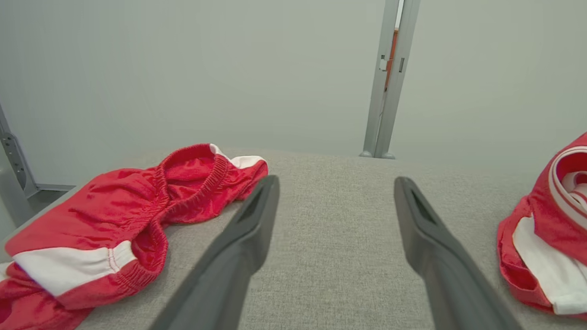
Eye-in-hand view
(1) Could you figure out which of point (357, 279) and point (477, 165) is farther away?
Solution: point (477, 165)
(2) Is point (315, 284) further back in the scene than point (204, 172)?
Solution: No.
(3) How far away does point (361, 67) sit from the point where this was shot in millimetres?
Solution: 707
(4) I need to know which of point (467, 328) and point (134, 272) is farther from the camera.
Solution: point (134, 272)
